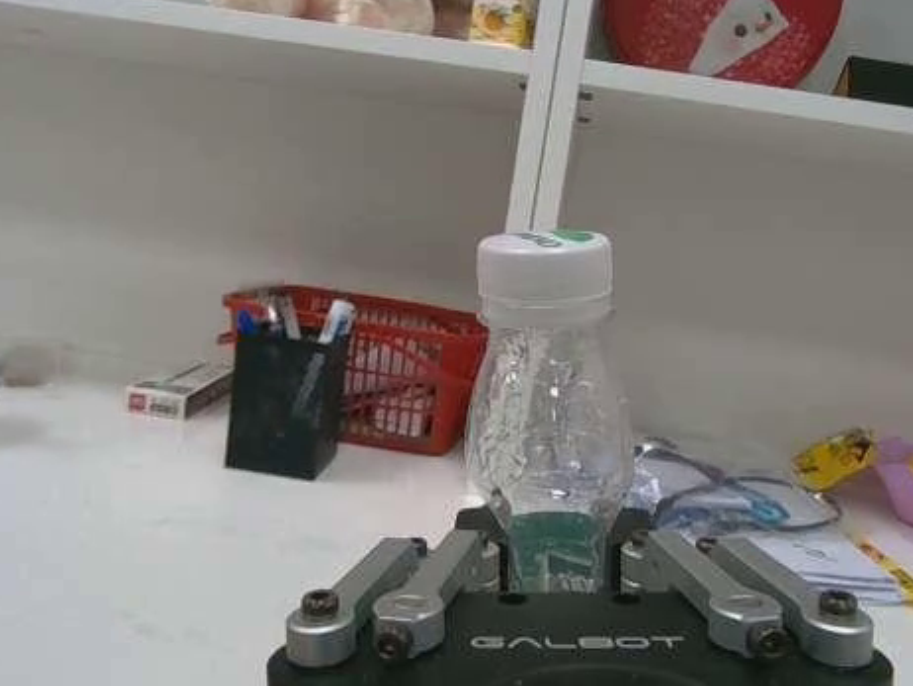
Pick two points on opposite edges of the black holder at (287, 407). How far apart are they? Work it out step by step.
Actual size ≈ 10.5 cm
Edge pixels: (281, 475), (293, 341)
Size in pixels = sqrt((293 - 281)^2 + (475 - 341)^2) = 135 px
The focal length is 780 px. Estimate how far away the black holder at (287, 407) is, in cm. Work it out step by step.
Distance = focal length * actual size / size in pixels = 780 * 10.5 / 135 = 60.7 cm
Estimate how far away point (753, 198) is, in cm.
79.2
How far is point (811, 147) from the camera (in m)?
0.686
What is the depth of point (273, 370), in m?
0.584
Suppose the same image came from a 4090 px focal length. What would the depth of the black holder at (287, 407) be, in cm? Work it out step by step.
Distance = focal length * actual size / size in pixels = 4090 * 10.5 / 135 = 318.1 cm
